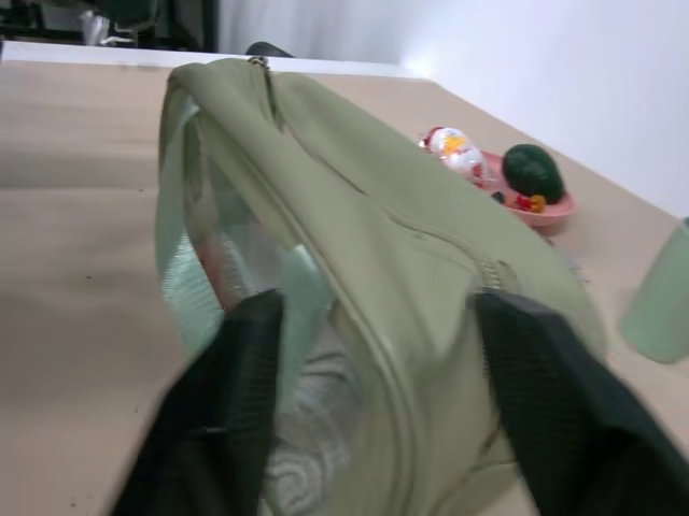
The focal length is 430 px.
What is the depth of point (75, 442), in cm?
20.7
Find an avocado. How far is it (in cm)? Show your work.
Location: (530, 169)
Edges: (504, 157), (564, 187)
Size in the image = √((564 − 504)² + (187 − 157)²) = 67 px
Real size ≈ 8.2 cm
Distance = focal length × real size ÷ size in the image = 430 × 8.2 ÷ 67 = 52.6 cm
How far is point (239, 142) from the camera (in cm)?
14.9
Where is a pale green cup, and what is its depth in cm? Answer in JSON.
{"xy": [654, 325], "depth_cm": 33.1}
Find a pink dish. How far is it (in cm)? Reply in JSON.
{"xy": [558, 212], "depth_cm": 49.8}
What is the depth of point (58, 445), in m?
0.204
